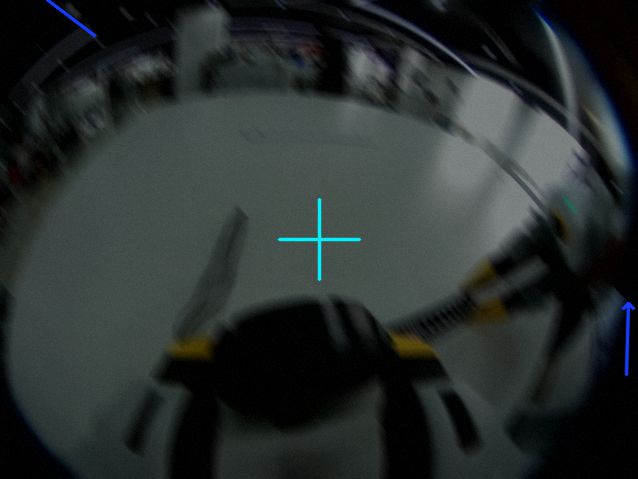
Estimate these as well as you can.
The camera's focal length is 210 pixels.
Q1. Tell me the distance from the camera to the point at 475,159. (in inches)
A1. 29.2

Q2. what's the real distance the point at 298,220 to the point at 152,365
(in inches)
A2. 7.7

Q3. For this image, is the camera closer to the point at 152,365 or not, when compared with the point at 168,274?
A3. yes

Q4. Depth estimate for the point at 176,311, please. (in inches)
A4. 5.3

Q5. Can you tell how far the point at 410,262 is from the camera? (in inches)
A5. 8.2

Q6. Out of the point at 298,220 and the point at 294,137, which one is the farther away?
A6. point at 294,137

